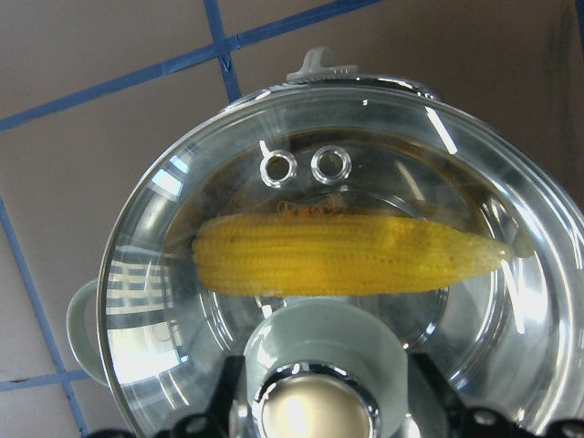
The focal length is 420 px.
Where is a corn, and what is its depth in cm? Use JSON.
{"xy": [246, 255], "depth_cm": 24.6}
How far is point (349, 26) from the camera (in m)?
0.297
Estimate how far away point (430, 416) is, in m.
0.117
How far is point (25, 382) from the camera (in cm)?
41.7
